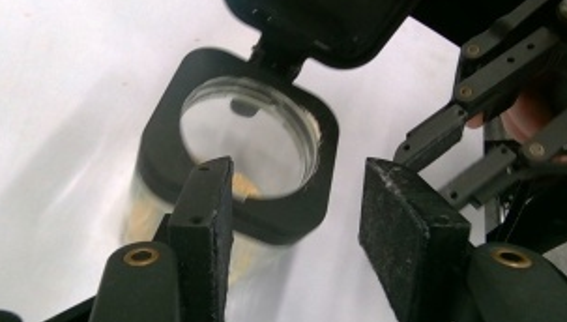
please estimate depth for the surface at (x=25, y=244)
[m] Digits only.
0.176
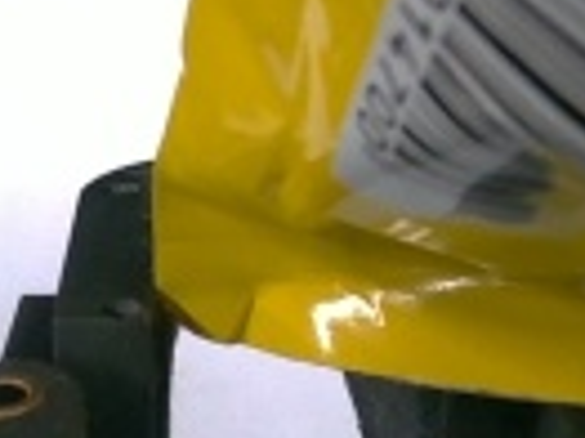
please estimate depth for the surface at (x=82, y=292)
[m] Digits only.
0.081
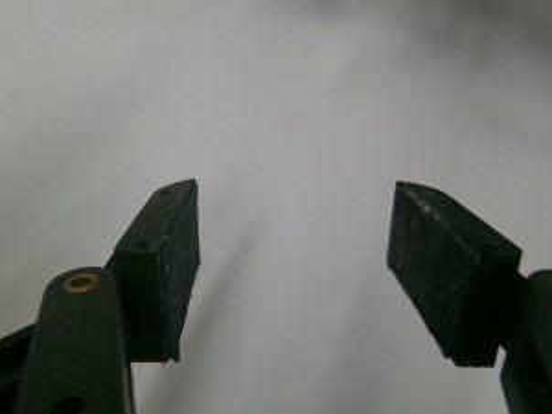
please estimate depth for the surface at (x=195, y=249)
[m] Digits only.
0.101
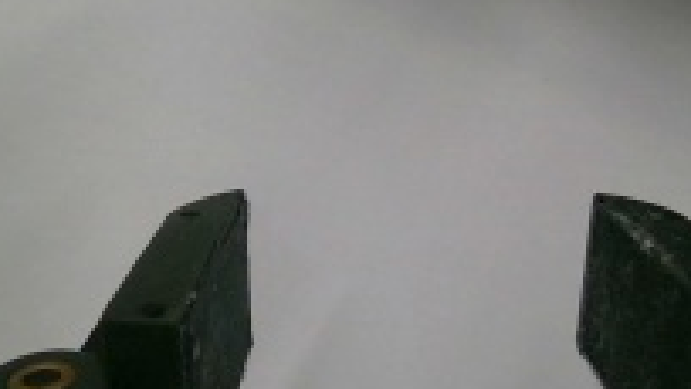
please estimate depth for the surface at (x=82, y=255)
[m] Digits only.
0.176
